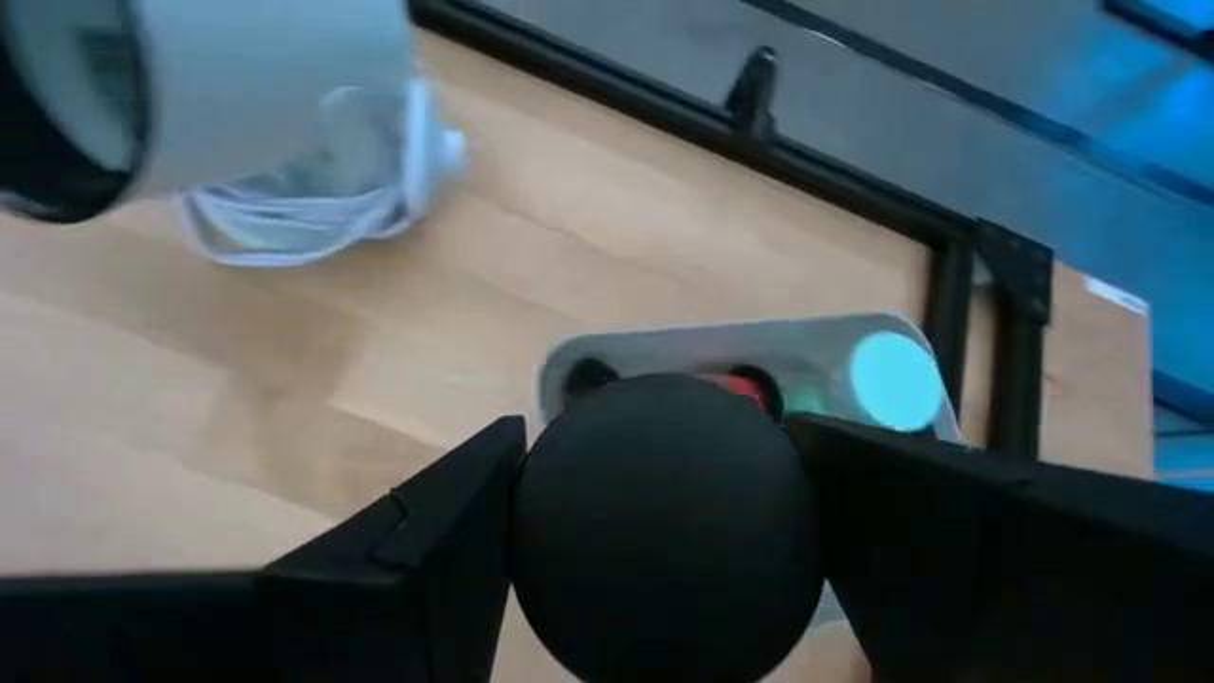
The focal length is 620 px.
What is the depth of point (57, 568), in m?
0.261
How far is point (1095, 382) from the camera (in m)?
0.421
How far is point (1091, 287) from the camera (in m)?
0.449
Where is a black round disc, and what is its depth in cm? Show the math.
Location: (662, 522)
Opposite edges: (513, 528), (816, 528)
Size in the image = 816 − 513 = 303 px
Real size ≈ 4.3 cm
Distance = focal length × real size / size in the image = 620 × 4.3 / 303 = 8.8 cm
